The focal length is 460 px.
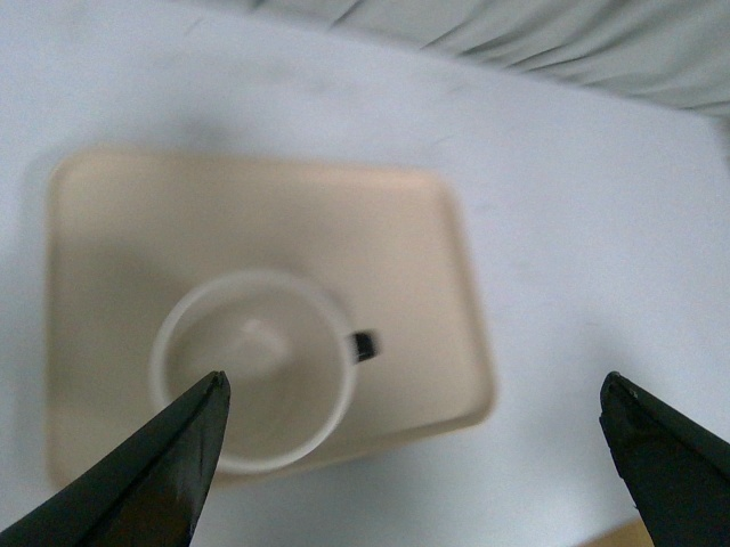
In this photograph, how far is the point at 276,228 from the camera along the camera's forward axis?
0.347 metres

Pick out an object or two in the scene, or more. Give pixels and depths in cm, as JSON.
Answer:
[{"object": "mug", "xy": [253, 367], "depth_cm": 29.4}]

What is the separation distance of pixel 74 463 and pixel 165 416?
0.217 meters

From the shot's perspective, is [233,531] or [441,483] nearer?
[233,531]

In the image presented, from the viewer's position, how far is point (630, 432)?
0.089 meters

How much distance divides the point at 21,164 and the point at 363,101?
0.903 ft

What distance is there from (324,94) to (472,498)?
363 millimetres

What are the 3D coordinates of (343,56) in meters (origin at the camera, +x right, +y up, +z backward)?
(-0.020, 0.214, -0.434)

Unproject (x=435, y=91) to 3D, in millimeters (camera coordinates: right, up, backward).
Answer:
(72, 195, -470)

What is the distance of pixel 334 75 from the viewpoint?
1.386 ft

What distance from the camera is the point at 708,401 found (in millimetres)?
500

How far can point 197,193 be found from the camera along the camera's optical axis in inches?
13.00

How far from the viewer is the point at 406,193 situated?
411 mm

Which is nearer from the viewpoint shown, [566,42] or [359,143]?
[359,143]

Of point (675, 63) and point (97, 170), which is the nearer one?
point (97, 170)

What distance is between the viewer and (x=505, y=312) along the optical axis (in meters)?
0.414

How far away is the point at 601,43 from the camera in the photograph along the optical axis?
460mm

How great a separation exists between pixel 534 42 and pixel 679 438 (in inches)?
18.37
